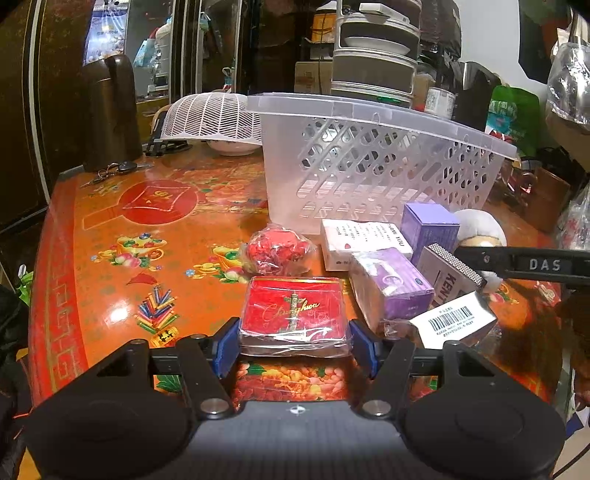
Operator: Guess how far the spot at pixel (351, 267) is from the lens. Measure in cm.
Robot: 20.1
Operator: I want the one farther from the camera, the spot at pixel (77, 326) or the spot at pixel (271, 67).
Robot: spot at pixel (271, 67)
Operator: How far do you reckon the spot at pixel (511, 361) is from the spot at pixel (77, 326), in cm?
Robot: 32.8
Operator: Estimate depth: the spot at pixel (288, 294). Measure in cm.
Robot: 15.7
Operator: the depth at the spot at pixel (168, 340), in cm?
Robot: 15.9
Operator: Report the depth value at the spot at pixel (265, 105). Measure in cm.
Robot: 18.1
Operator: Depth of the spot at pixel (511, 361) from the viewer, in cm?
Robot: 15.1
